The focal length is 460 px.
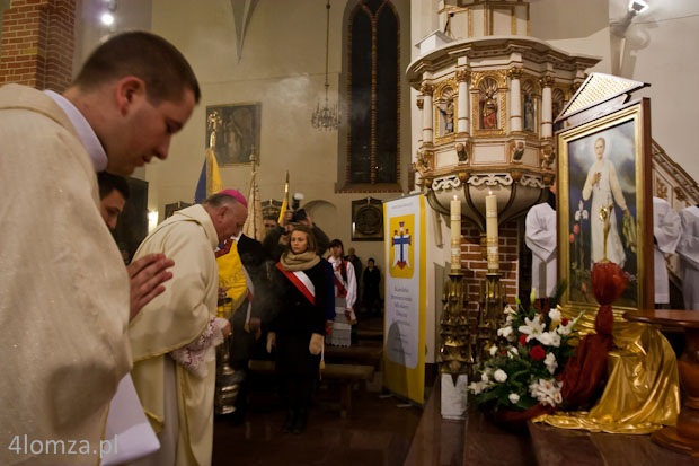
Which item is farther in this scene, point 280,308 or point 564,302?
point 280,308

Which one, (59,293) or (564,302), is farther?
(564,302)

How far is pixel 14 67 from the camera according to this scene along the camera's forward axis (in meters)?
4.46

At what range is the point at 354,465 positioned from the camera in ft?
10.1

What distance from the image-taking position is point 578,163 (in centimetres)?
287

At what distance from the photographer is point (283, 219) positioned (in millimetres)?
5031

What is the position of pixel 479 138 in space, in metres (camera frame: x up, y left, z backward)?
(0.83, -1.15, -4.05)

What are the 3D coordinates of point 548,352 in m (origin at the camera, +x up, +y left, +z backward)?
(-0.67, -1.11, -2.57)

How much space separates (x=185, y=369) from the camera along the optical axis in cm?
206

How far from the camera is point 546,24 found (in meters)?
5.33

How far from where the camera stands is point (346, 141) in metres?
11.7

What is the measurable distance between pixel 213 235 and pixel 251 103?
8.58 meters

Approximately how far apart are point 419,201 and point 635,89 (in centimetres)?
220

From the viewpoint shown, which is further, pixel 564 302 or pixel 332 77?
pixel 332 77

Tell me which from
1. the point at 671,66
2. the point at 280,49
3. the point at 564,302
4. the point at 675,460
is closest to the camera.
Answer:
the point at 675,460

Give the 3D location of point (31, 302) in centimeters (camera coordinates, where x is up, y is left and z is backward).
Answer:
(-10, 46, -66)

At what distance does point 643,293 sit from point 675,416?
1.91 feet

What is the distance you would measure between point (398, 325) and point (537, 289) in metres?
1.38

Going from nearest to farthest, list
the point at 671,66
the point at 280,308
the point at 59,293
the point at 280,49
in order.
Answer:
the point at 59,293
the point at 280,308
the point at 671,66
the point at 280,49

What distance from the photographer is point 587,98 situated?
2.81 metres

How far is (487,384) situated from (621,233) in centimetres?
114

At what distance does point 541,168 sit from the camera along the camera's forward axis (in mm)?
4086

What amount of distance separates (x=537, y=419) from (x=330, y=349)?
3452 mm
